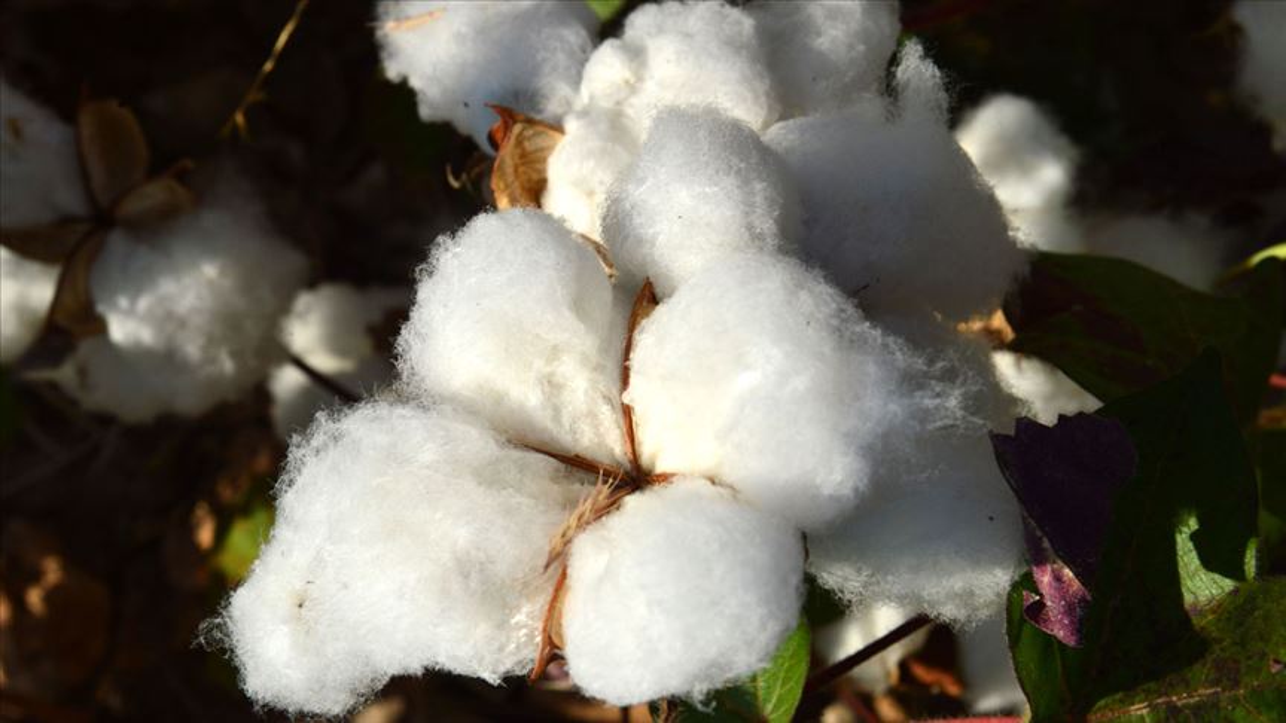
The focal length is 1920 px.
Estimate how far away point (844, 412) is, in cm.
22.3
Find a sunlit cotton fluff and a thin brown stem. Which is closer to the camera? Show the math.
Sunlit cotton fluff: pixel (395, 560), depth ≈ 22.8 cm
Thin brown stem: pixel (865, 653), depth ≈ 27.1 cm
Comparison: 22.8 < 27.1
Closer to the camera: sunlit cotton fluff
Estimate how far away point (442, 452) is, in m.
0.23
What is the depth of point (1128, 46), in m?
0.36
